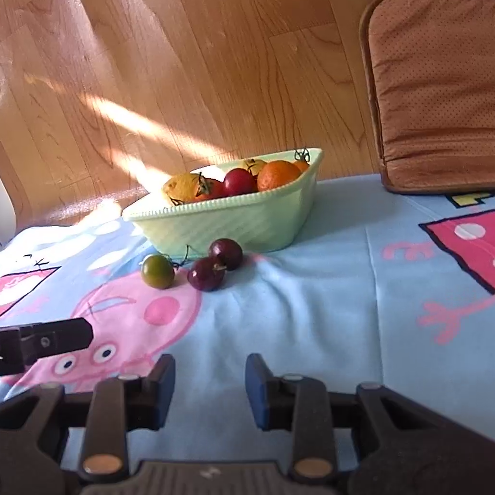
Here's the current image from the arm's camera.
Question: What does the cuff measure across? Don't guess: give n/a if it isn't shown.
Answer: n/a

